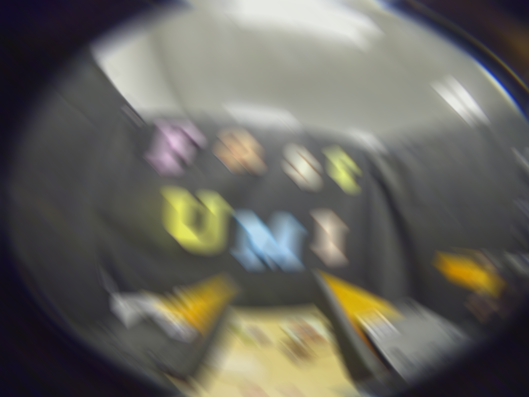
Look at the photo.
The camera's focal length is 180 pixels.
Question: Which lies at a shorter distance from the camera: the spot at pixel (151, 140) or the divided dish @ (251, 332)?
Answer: The divided dish @ (251, 332)

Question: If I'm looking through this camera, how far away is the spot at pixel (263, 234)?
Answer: ~100.7 cm

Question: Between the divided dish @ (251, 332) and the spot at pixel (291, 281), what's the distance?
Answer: ~44.6 cm

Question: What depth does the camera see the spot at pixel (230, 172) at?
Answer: ~105.1 cm

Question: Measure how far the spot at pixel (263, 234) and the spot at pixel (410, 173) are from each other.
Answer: ~97.7 cm

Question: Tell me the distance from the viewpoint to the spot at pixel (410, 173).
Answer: ~75.0 cm

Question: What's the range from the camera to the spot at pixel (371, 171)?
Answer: ~103.0 cm

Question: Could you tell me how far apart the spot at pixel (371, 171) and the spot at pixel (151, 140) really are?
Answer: ~157.1 cm

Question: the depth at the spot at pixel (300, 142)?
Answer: ~110.9 cm

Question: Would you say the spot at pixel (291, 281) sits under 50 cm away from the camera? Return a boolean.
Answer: False

